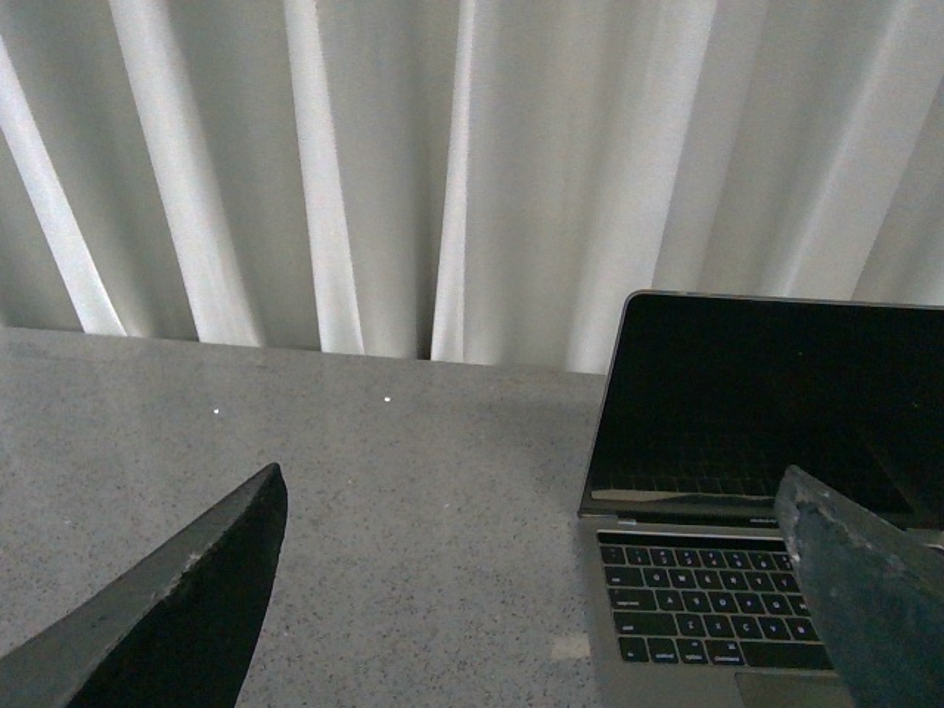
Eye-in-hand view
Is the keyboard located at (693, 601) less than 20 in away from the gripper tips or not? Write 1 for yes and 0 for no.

1

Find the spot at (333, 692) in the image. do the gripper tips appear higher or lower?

higher

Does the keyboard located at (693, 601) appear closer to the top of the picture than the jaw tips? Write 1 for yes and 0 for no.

0

